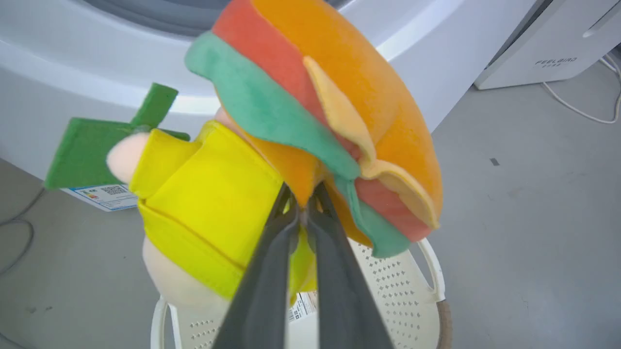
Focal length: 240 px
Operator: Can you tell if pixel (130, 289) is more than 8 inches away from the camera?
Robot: yep
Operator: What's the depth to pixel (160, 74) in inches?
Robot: 9.6 inches
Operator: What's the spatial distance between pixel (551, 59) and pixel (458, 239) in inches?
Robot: 22.2 inches
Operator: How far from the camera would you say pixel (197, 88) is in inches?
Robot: 10.4 inches
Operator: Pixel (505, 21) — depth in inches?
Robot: 9.8 inches
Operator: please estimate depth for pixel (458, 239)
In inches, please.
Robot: 18.1 inches
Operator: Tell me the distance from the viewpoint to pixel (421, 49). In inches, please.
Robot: 10.2 inches
